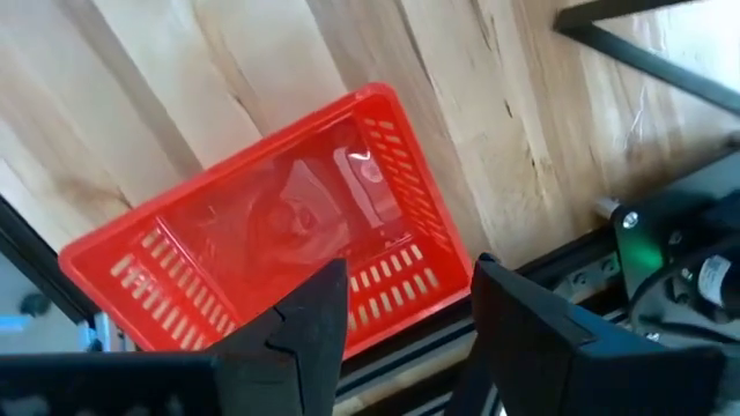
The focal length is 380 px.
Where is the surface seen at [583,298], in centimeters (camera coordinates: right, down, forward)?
(14.9, 6.5, 26.8)

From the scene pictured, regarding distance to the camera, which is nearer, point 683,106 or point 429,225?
point 429,225

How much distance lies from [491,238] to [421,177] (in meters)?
0.107

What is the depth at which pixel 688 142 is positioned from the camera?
25.5cm

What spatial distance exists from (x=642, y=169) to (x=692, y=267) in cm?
7.0

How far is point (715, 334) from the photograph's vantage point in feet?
0.852

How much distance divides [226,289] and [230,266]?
0.054ft

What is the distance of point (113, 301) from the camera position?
0.159 meters

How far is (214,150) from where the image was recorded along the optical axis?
20.2cm

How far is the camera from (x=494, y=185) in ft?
0.787

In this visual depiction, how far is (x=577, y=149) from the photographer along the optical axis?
0.792ft

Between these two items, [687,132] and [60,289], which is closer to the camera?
[60,289]

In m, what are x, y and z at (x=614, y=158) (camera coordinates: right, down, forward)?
(0.159, -0.033, 0.249)

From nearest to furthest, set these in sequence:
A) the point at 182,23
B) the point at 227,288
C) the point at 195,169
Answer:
the point at 182,23, the point at 195,169, the point at 227,288

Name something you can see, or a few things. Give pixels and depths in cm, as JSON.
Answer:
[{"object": "black frame rail", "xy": [649, 60], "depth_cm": 22.7}, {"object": "red basket", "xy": [278, 254], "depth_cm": 22.9}]

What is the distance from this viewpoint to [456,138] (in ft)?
0.735

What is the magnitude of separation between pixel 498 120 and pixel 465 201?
5.3cm

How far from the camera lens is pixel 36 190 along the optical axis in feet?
0.631
